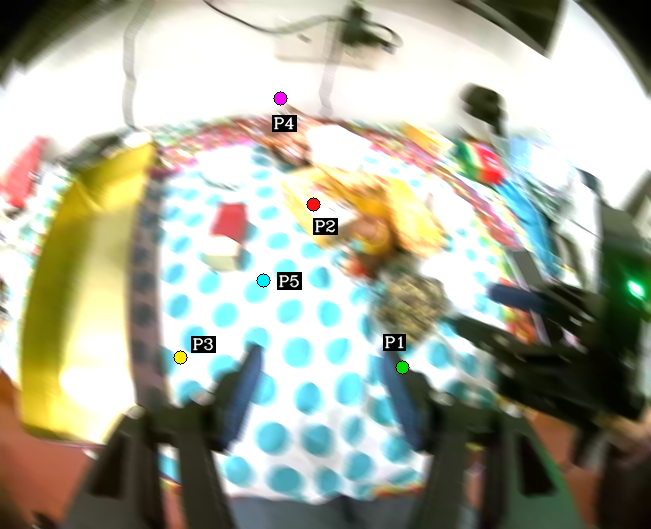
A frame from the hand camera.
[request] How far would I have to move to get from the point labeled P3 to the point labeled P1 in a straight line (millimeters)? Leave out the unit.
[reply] 164
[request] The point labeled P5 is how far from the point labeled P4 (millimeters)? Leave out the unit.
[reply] 360
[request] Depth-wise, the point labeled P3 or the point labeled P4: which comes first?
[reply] point labeled P3
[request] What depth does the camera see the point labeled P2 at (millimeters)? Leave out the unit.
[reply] 224
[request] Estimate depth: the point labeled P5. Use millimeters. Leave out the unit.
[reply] 211
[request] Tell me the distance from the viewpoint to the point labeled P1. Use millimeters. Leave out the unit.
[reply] 94
